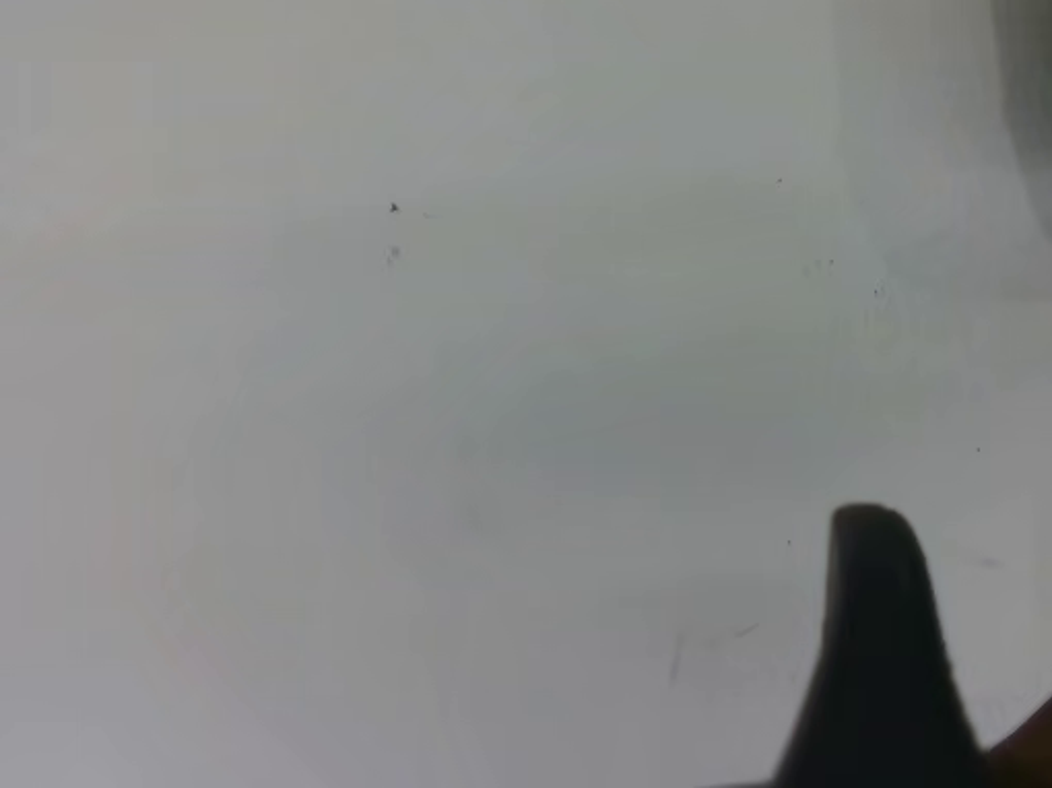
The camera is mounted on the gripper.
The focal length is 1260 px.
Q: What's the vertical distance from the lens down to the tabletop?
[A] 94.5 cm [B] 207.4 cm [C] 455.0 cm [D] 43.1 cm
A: [D]
